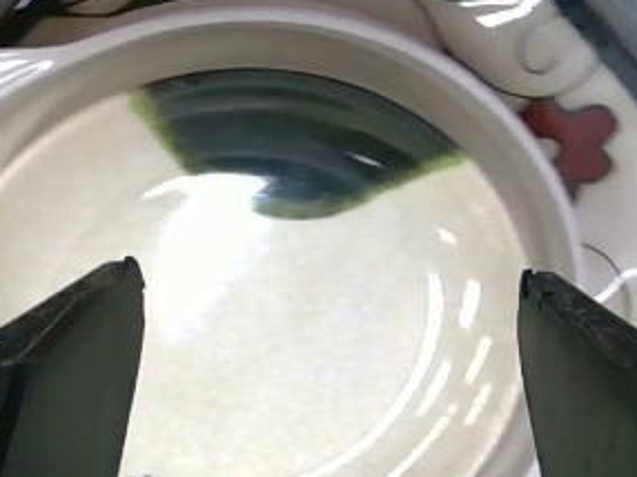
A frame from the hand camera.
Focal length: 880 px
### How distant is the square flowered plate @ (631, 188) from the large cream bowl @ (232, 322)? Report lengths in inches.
Straight-line distance, the large cream bowl @ (232, 322) to the square flowered plate @ (631, 188): 4.6 in.

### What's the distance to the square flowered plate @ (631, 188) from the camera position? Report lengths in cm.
The estimated depth of the square flowered plate @ (631, 188) from the camera is 24.4 cm.

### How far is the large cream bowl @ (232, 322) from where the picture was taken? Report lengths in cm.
From the viewpoint of this photo, the large cream bowl @ (232, 322) is 23.1 cm away.

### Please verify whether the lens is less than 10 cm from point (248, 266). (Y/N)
N.

